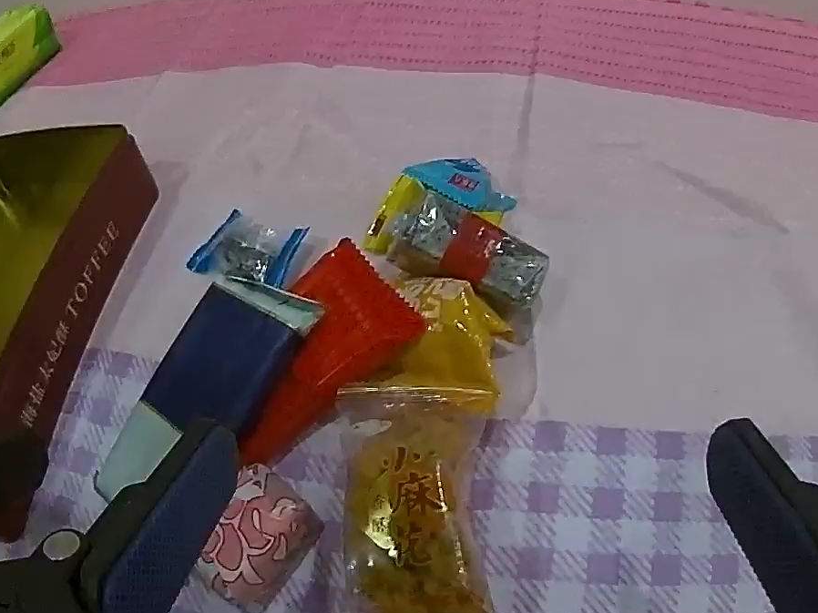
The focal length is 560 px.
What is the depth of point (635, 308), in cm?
25.5
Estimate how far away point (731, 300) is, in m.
0.258
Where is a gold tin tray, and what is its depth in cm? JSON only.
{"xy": [18, 236], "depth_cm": 28.4}
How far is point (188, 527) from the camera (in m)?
0.079
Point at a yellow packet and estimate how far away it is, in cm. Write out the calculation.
Pixel: (448, 363)
Opposite edges: (422, 394), (437, 278)
Apparent size = sqrt((437 - 422)^2 + (394 - 278)^2) = 117 px
True size ≈ 4.5 cm
Depth = focal length * true size / apparent size = 560 * 4.5 / 117 = 21.5 cm
